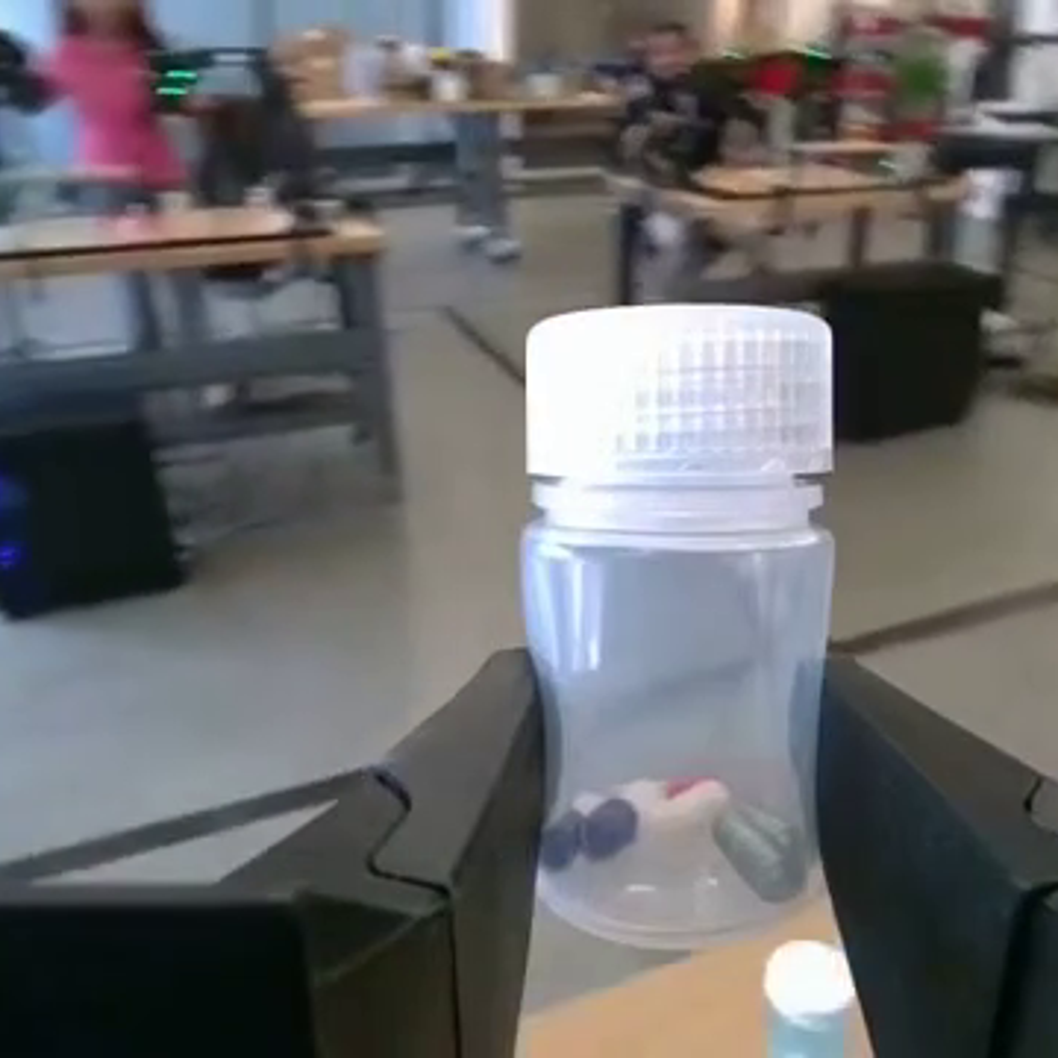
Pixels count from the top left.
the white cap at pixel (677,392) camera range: 9.2 cm.
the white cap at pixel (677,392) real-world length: 3.1 cm.
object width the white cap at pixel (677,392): 1.6 cm.
